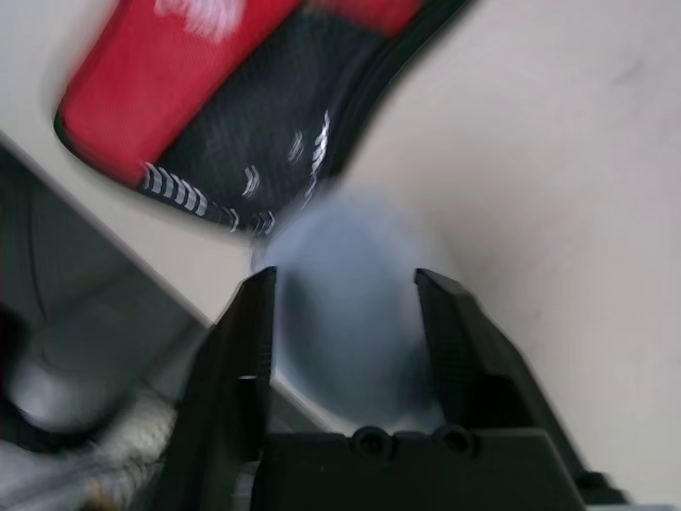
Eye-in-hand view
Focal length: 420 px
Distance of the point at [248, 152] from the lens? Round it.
I'd say 23 centimeters.
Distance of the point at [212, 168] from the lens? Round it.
I'd say 23 centimeters.
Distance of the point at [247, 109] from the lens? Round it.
I'd say 22 centimeters.
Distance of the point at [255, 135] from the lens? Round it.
I'd say 22 centimeters.
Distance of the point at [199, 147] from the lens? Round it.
I'd say 23 centimeters.
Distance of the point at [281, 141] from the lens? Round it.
I'd say 22 centimeters.
